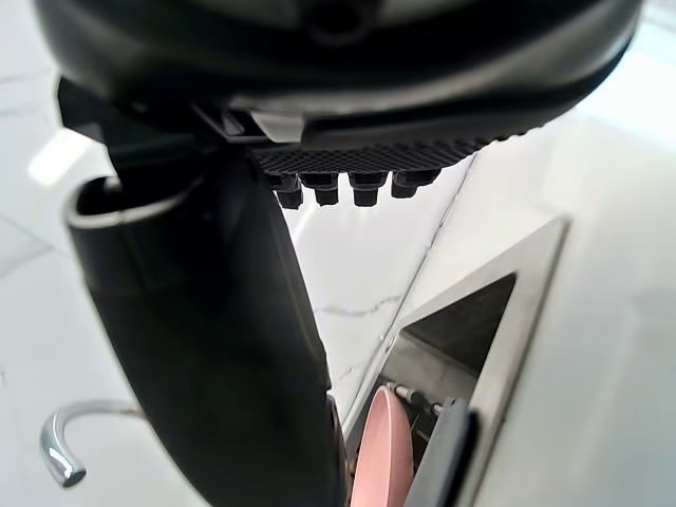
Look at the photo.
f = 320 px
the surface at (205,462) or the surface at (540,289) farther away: the surface at (540,289)
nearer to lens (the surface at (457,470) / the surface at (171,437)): the surface at (171,437)
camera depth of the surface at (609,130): 16.5cm
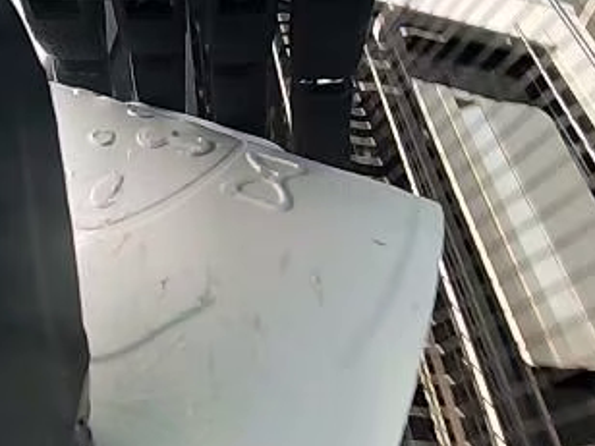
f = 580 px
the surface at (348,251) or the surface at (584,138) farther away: the surface at (584,138)
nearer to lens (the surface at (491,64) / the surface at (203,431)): the surface at (203,431)
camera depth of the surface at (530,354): 48.0cm
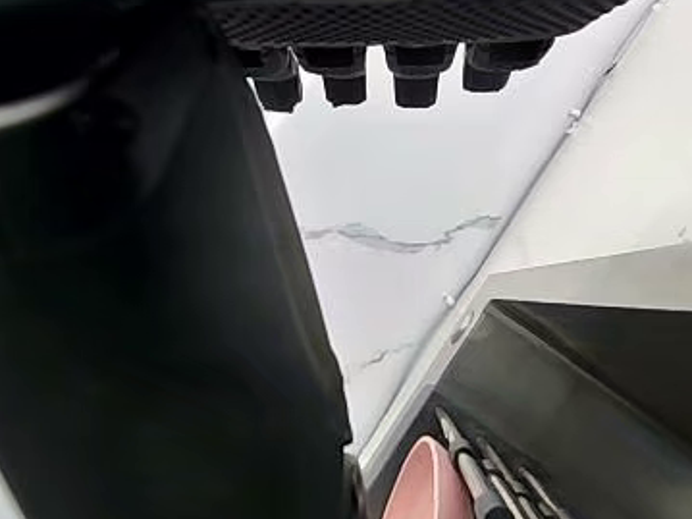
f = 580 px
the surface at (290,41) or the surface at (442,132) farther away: the surface at (442,132)
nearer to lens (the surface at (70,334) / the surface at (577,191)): the surface at (70,334)
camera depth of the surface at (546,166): 53.3cm
